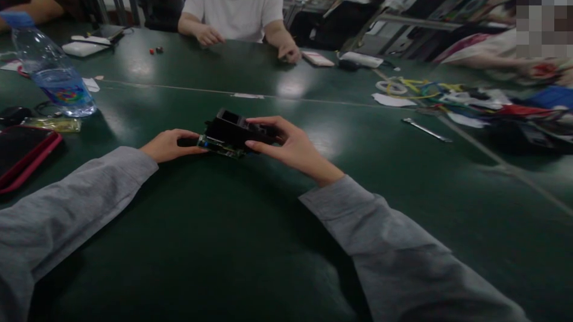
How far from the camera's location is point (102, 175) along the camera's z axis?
0.571 ft

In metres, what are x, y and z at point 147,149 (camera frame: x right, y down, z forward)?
(-0.203, -0.025, 0.233)

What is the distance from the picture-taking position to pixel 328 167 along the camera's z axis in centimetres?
28.7

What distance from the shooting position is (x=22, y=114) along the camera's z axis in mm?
207

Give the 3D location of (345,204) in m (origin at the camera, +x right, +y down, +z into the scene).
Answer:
(0.066, 0.072, 0.279)

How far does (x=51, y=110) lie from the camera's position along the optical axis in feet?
0.86

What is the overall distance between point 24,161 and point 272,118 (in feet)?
1.28

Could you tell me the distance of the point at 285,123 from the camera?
0.29 m

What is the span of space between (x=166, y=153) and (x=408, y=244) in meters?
0.32

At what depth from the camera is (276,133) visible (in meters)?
0.31

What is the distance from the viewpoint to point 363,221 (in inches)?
10.67

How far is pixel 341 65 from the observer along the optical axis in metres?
0.93

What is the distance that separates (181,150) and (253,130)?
12.4 cm

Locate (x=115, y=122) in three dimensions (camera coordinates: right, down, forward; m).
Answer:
(-3.470, -1.127, 2.994)

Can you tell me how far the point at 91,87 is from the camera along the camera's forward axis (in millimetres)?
345
